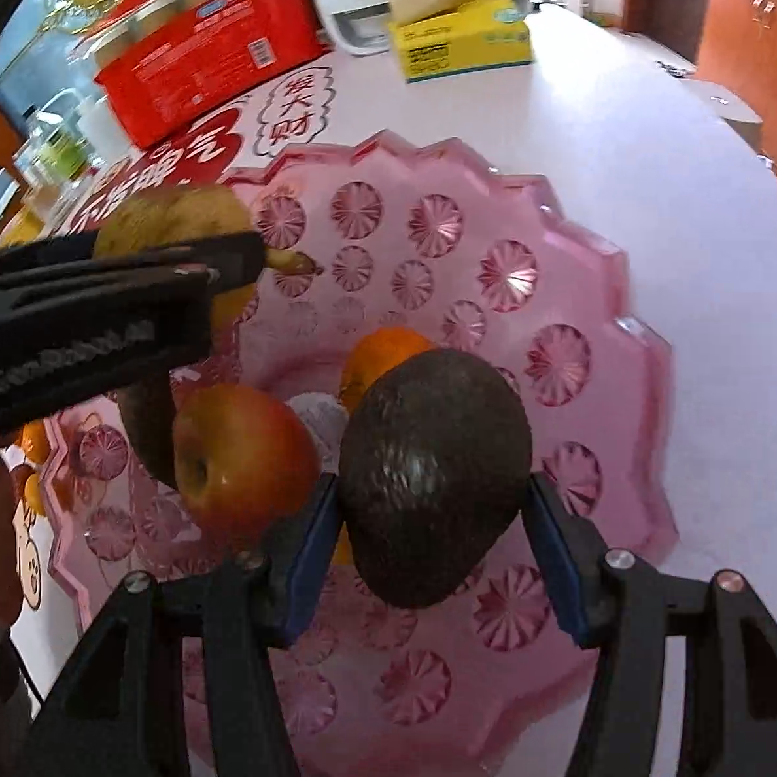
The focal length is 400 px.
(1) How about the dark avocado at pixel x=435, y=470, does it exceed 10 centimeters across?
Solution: no
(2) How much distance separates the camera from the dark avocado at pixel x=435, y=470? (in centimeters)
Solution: Maybe 9.0 centimeters.
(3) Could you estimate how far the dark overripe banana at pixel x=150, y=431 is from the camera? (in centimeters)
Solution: Approximately 14.9 centimeters.
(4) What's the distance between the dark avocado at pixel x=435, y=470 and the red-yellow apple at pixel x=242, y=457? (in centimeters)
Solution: Around 7.2 centimeters.
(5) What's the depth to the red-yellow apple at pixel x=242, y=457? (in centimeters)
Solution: Depth: 12.2 centimeters.
